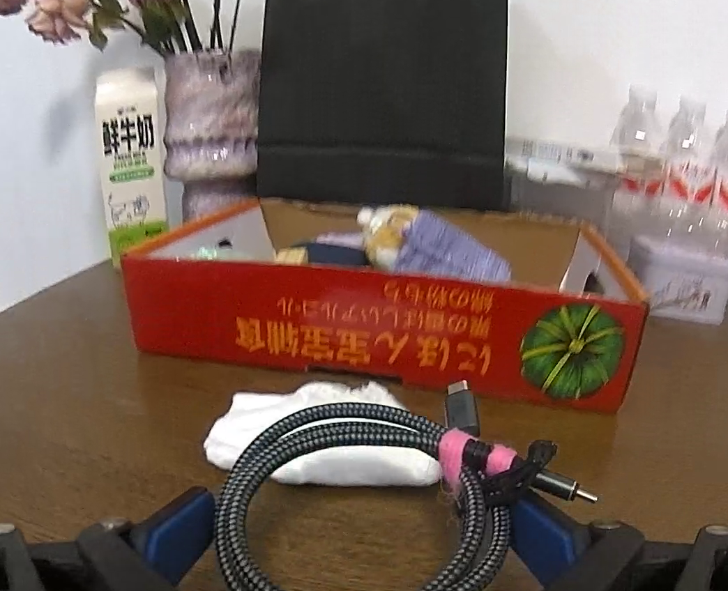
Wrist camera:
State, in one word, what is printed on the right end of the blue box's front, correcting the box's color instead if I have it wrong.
Red
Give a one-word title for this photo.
Tabletop
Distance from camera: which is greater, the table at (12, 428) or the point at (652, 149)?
point at (652, 149)
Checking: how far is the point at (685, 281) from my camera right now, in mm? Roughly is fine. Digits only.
428
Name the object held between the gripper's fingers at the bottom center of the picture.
A coiled braided cable
